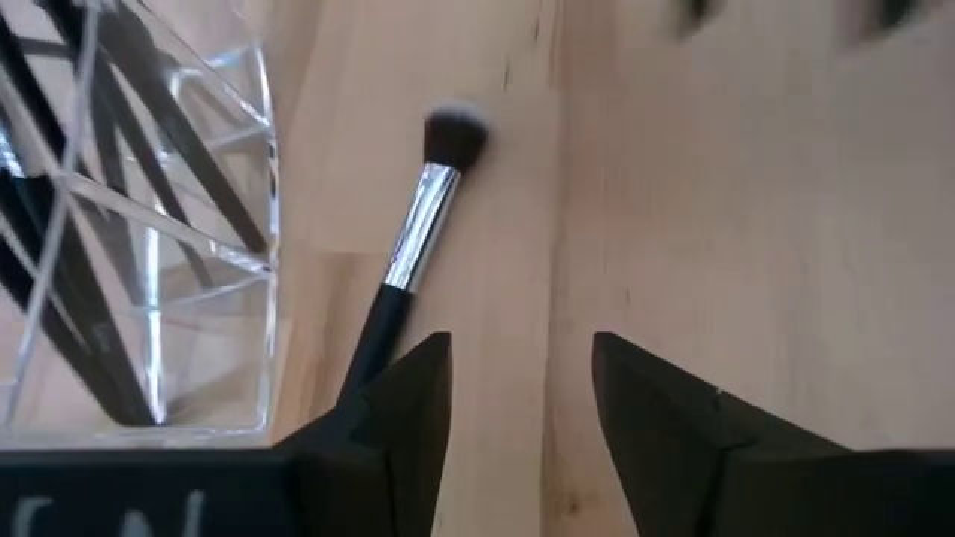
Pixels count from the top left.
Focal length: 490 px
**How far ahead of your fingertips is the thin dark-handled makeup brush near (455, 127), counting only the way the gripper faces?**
around 8.3 centimetres

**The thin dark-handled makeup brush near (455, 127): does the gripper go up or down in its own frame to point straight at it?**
up

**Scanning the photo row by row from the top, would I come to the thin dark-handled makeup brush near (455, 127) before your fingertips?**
yes

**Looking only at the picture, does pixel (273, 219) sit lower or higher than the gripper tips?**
higher

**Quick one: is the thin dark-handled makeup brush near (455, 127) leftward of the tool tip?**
yes

